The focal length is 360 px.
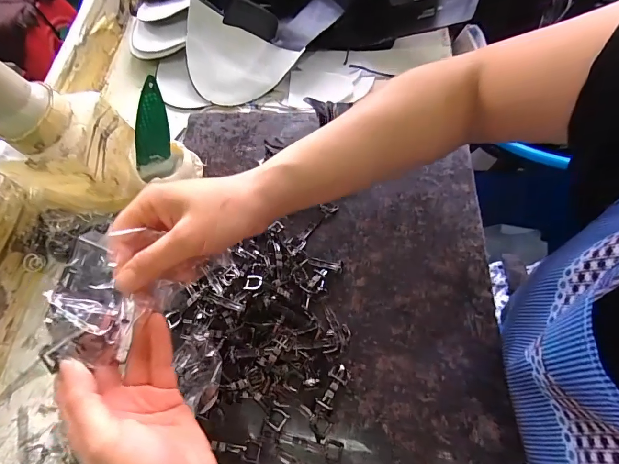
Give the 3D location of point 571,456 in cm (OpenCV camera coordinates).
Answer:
(15.9, 13.7, 23.8)

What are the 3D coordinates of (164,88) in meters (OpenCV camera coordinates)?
(-0.223, -0.221, 0.537)

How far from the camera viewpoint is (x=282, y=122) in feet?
1.554

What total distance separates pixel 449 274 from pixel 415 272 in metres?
0.033

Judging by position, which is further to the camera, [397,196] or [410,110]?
[397,196]

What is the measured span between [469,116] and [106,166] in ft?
1.220

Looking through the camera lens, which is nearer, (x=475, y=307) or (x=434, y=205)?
(x=475, y=307)

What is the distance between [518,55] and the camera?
0.302m

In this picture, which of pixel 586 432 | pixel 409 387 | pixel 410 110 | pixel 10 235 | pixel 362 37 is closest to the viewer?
pixel 586 432

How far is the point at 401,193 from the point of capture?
426 millimetres

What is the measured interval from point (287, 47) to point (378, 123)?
294 mm

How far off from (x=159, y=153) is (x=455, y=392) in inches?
15.43

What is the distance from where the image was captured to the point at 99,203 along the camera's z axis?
40.7 centimetres

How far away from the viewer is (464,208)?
41.5 centimetres

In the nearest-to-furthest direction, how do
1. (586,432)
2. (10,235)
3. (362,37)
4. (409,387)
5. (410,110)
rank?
(586,432), (410,110), (409,387), (10,235), (362,37)

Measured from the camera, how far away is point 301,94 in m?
0.516

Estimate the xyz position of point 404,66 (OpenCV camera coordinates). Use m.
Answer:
(0.145, -0.259, 0.582)

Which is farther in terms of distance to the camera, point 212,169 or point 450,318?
point 212,169

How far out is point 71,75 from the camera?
0.492m

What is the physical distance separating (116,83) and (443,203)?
51.9 centimetres

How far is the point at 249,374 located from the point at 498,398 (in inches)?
8.55

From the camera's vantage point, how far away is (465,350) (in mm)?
349

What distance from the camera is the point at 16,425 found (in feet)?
1.122
